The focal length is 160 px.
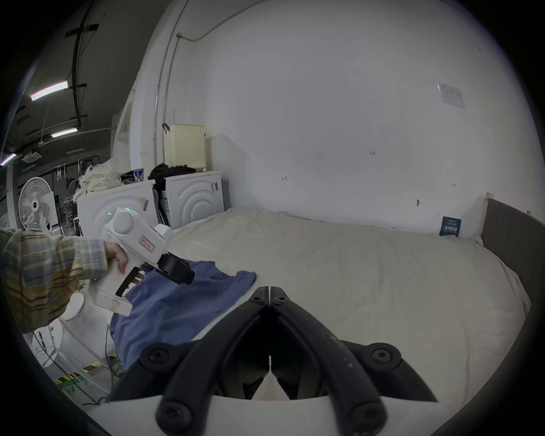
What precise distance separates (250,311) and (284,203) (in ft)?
4.001

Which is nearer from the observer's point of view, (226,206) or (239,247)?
(239,247)

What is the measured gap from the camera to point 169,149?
1212 millimetres

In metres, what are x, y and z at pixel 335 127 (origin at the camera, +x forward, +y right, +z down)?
(0.914, 0.423, -0.613)

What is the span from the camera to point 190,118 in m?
1.673

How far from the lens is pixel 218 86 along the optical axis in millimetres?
1304

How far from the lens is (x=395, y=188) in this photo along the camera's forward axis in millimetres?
816

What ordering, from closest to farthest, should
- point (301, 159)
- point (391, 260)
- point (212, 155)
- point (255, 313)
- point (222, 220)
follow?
point (255, 313)
point (391, 260)
point (222, 220)
point (301, 159)
point (212, 155)

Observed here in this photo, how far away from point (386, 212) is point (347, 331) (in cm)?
89.2

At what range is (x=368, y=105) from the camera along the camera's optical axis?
75.1 centimetres

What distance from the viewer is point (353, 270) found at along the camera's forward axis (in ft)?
1.577

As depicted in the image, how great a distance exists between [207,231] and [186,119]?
6.027 ft

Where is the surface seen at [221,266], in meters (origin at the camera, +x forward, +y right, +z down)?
(0.535, -0.181, 0.170)

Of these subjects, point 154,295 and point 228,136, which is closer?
point 154,295

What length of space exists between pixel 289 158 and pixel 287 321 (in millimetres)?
1206

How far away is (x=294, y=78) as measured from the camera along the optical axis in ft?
3.047

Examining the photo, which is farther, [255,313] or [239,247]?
[239,247]

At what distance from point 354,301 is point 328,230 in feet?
1.695

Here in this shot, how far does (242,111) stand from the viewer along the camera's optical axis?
1250 mm

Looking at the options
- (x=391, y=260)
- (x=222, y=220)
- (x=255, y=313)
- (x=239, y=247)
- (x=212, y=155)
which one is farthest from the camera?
(x=212, y=155)

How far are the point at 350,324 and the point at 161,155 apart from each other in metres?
2.252

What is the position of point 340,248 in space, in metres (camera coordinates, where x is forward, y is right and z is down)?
(0.638, 0.287, 0.127)

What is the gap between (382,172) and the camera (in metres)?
0.838
